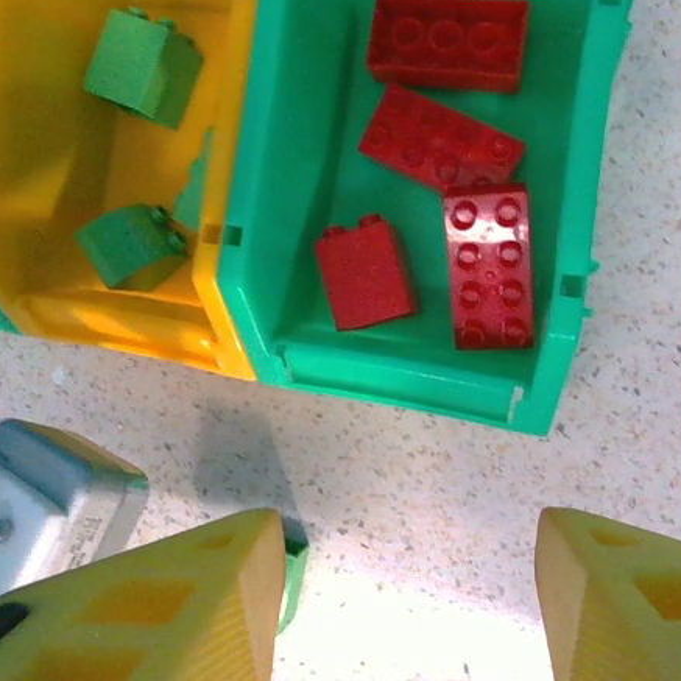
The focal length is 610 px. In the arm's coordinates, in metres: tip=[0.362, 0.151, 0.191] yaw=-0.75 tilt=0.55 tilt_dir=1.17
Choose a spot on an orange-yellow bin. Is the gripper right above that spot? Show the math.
Orange-yellow bin: pixel (38, 167)
Where the gripper would land: (485, 421)
Offset right in the image ≈ -0.191 m
Offset up in the image ≈ 0.109 m
Image right, in the arm's axes = (cos(yaw), sin(yaw)) = (cos(-0.75), sin(-0.75)) = (0.732, -0.682)
Image up, in the arm's axes = (-sin(yaw), cos(yaw)) = (0.682, 0.732)
Move = offset right * image right + offset up * image up = -0.191 * (0.732, -0.682) + 0.109 * (0.682, 0.732) = (-0.065, 0.210) m
Goal = tip + move = (0.362, 0.151) + (-0.065, 0.210) = (0.297, 0.361) m
Length of the move = sqrt((-0.065)^2 + 0.210^2) = 0.220 m
Lined up (within 0.02 m)? 0.220 >= 0.02, so no
